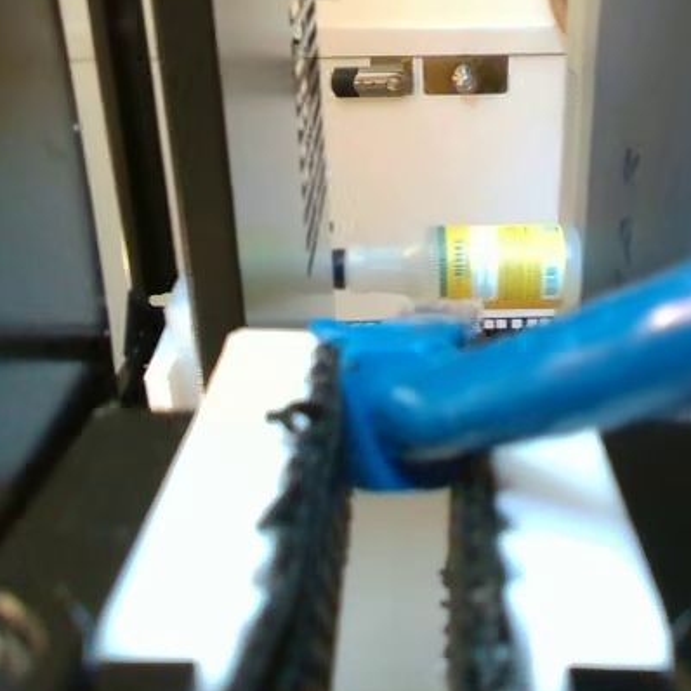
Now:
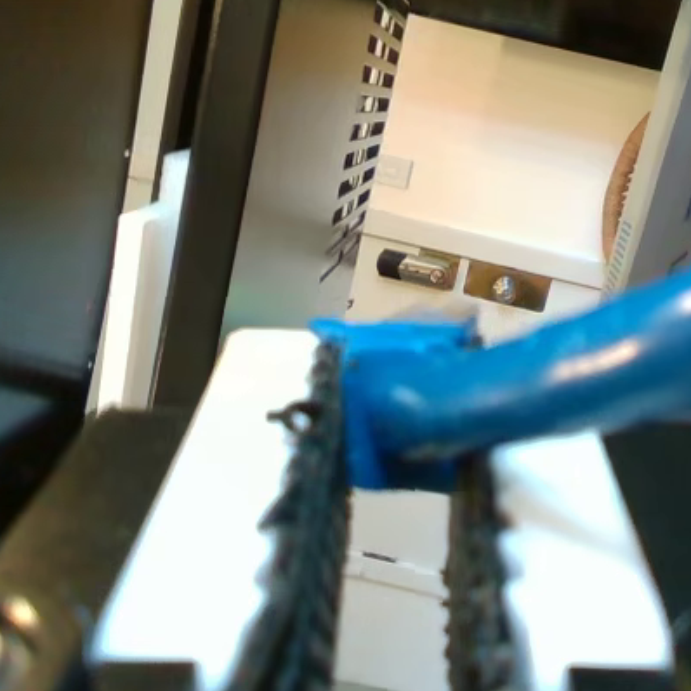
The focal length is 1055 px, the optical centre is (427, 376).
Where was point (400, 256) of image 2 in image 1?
[352, 71]
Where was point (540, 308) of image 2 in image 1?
[504, 89]
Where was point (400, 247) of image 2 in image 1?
[349, 62]
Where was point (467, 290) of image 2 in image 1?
[428, 91]
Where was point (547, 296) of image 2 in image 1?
[508, 75]
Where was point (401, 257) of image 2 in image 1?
[354, 73]
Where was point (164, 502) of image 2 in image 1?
on the gripper
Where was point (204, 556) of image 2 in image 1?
on the gripper
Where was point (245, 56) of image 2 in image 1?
[214, 249]
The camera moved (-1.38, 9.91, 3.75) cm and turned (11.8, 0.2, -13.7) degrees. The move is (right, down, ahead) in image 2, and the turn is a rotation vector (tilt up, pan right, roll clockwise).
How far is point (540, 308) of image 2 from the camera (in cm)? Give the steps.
Match in image 1: (504, 89)
Lens distortion: small
Corrected for the turn = (504, 89) rotated by (-11.8, -0.2, 13.7) degrees = (536, 336)
Shift in y = 336 − 308 = 28 px
Pixels from centre = 336 − 376 = -40 px
Depth = (focal length × move down − pixels from centre × move ahead) ÷ shift = (1055 × 9.91 − (-40) × 3.75) ÷ 28 = (10455.05 − (-150)) ÷ 28 = 10605.05 ÷ 28 = 378.8 cm
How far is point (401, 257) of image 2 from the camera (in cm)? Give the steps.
Match in image 1: (354, 73)
Lens distortion: small
Corrected for the turn = (354, 73) rotated by (-11.8, -0.2, 13.7) degrees = (399, 287)
Shift in y = 287 − 257 = 30 px
Pixels from centre = 287 − 376 = -89 px
Depth = (focal length × move down − pixels from centre × move ahead) ÷ shift = (1055 × 9.91 − (-89) × 3.75) ÷ 30 = (10455.05 − (-333.75)) ÷ 30 = 10788.8 ÷ 30 = 359.6 cm
